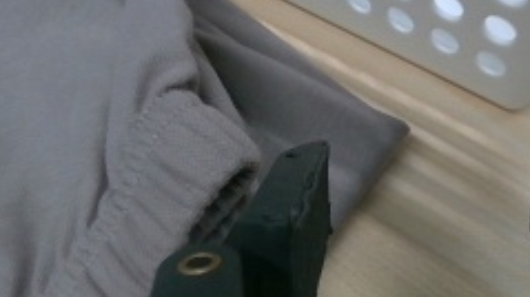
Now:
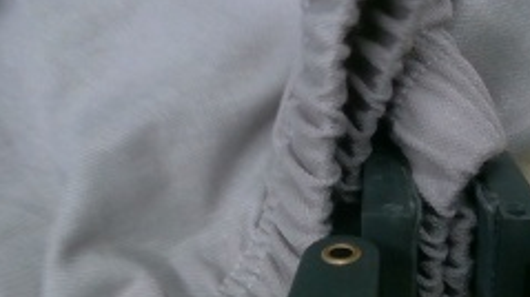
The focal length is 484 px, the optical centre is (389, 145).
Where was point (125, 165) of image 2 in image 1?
out of view
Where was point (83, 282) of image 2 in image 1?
out of view
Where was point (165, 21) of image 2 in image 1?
out of view
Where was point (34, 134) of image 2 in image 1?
out of view
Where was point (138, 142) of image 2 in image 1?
out of view
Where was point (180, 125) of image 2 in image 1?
out of view
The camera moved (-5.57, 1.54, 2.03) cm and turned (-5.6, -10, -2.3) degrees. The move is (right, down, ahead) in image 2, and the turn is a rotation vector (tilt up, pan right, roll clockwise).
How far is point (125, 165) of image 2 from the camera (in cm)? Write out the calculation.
In image 1: out of view, so can't triangulate
Estimated depth ≈ 11.7 cm
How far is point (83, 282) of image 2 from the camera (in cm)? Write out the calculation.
In image 1: out of view, so can't triangulate
Estimated depth ≈ 10.8 cm
